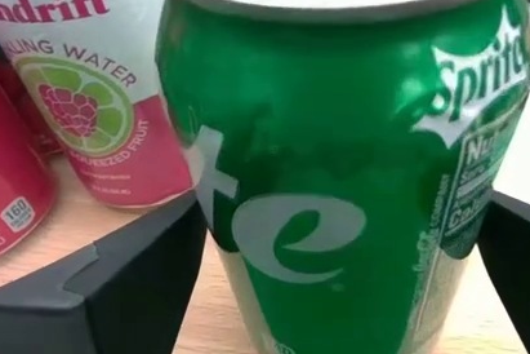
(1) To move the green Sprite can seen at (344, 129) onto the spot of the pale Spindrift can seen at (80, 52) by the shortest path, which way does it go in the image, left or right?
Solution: left
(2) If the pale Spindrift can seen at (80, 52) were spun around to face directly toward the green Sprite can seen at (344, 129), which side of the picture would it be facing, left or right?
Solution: right
